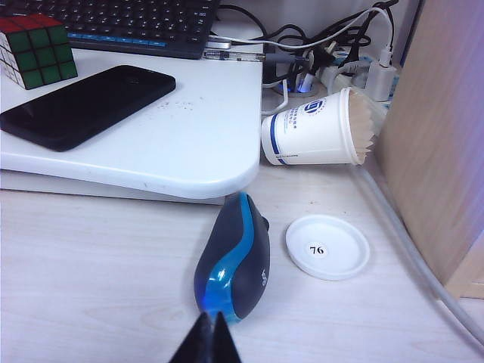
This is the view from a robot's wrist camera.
Measured sideways from the fingers, the position of the paper cup located at column 318, row 128 is 2.8 inches to the right.
The approach depth from the fingertips to the paper cup located at column 318, row 128 is about 9.4 inches.
The blue-and-black mouse located at column 234, row 258 sits 4.6 inches from the gripper's fingertips.
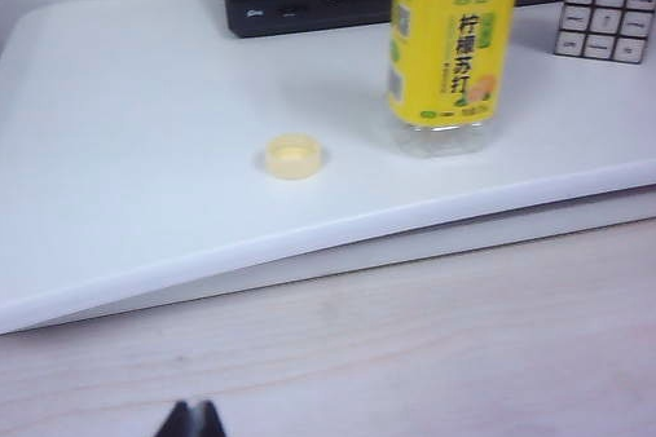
Measured sideways from the fingers, the position of the raised white shelf board located at column 88, row 197 is 3.5 inches to the left.
The approach depth from the fingertips to the raised white shelf board located at column 88, row 197 is about 8.9 inches.
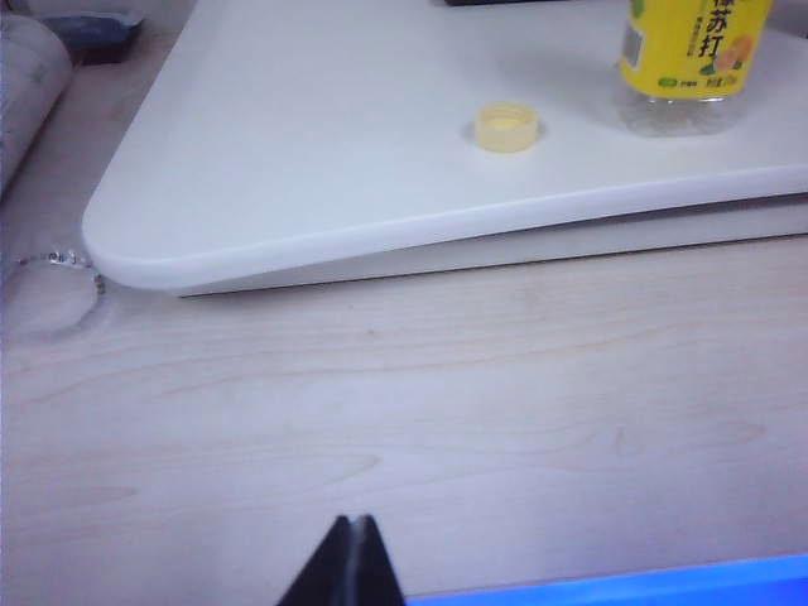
Measured sideways from the fingers, the position of the yellow bottle cap is 2.2 inches to the right.
The approach depth from the fingertips to the yellow bottle cap is about 9.6 inches.
